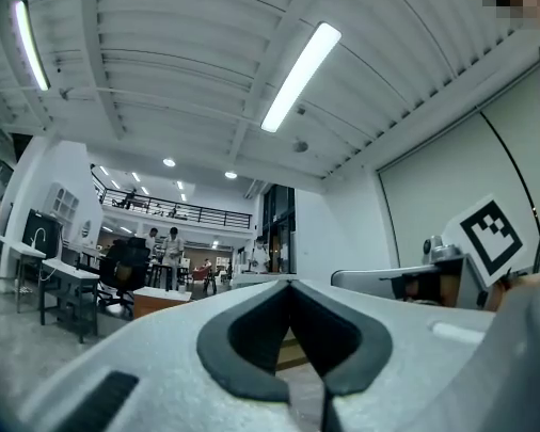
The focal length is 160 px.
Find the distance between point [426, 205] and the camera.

59.7 in

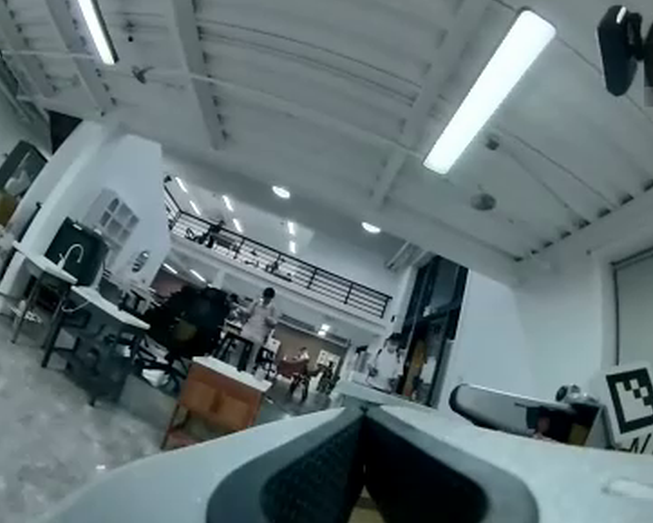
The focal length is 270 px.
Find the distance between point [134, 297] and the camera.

123.3 in

